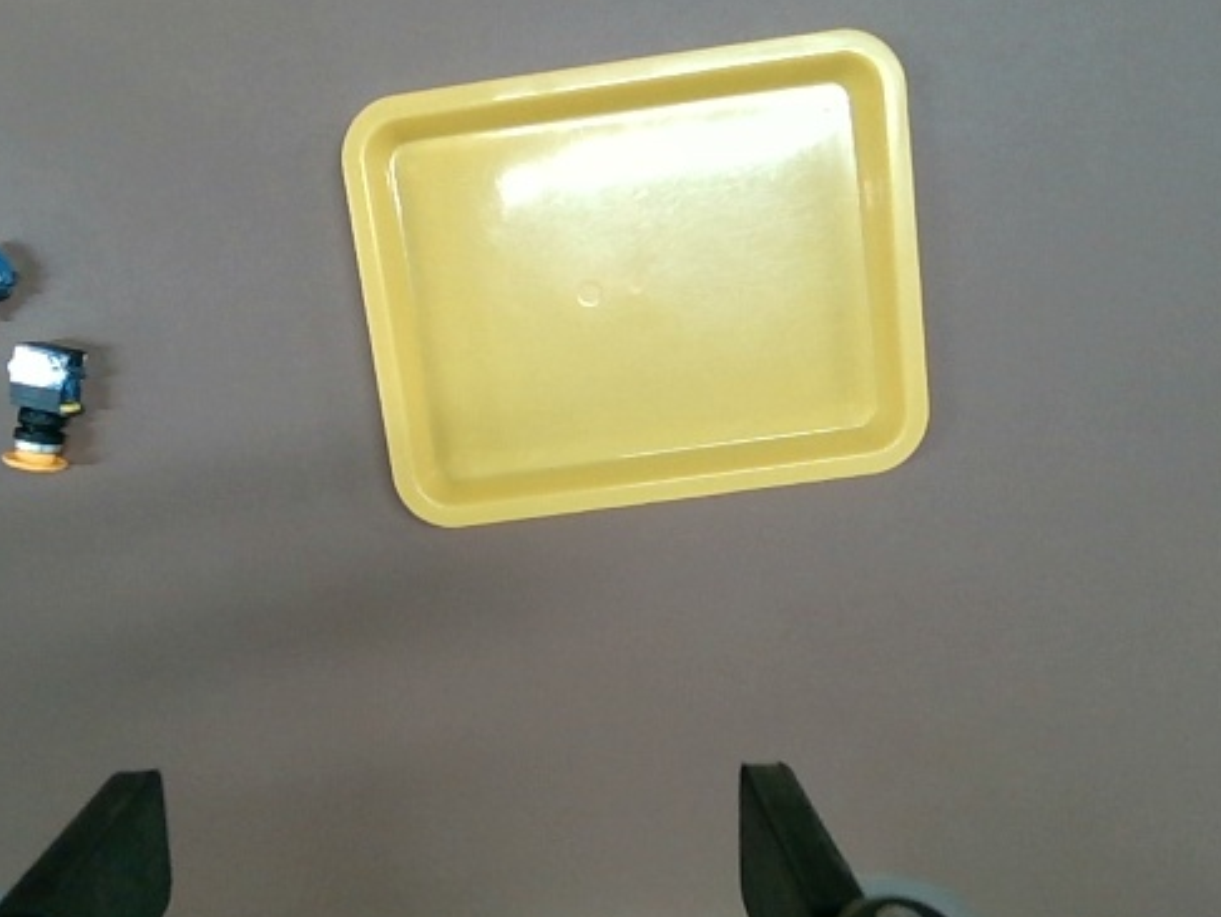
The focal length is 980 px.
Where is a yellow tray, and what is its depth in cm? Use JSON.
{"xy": [644, 265], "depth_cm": 61.3}
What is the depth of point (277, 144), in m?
0.608
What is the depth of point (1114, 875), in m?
0.672
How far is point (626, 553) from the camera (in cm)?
64.5
